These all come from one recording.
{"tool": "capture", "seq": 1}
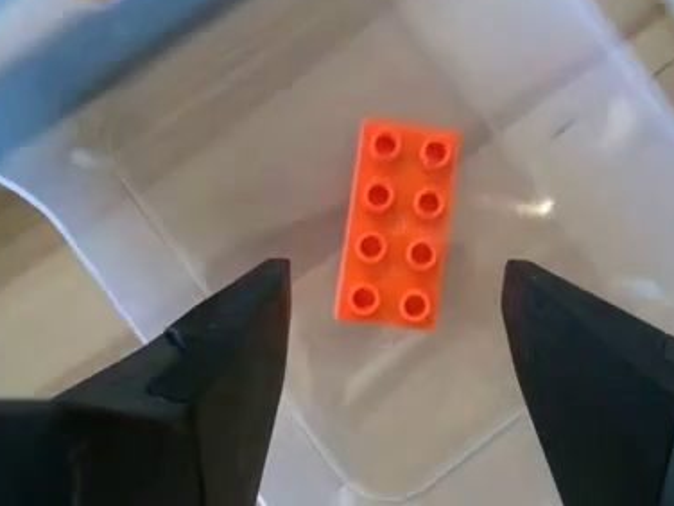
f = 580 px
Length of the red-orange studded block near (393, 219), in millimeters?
62 mm
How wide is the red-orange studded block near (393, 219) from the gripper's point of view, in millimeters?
32 mm
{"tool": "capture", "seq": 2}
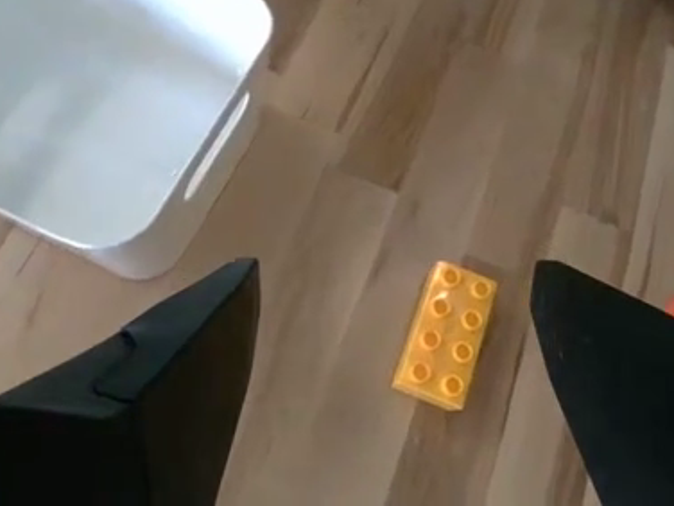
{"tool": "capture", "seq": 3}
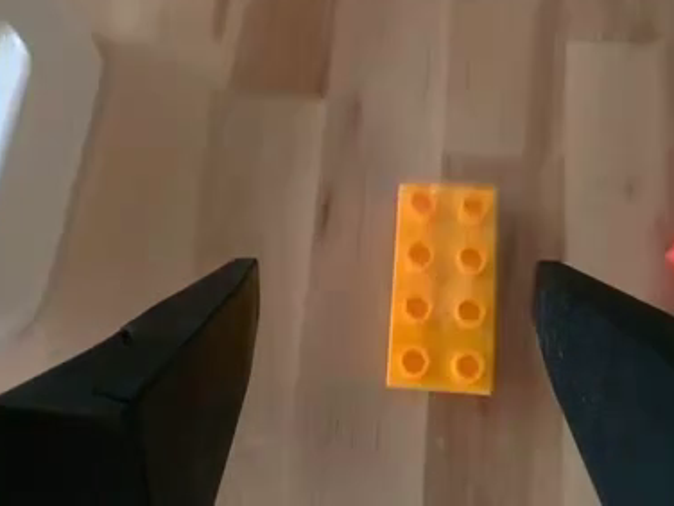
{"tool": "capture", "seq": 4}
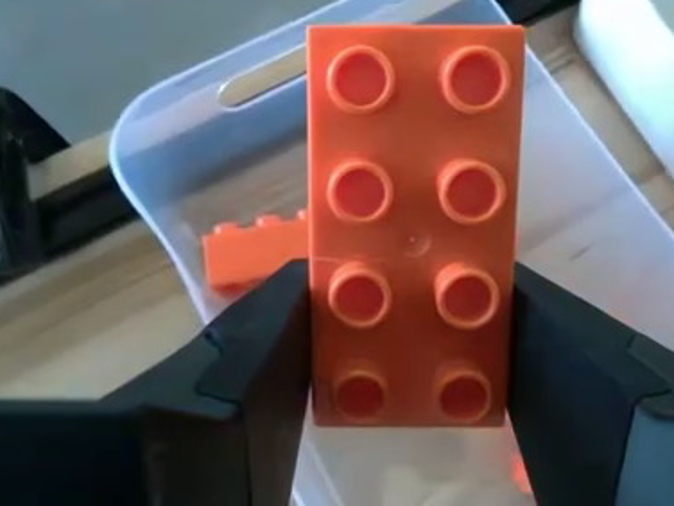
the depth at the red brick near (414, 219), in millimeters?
88 mm
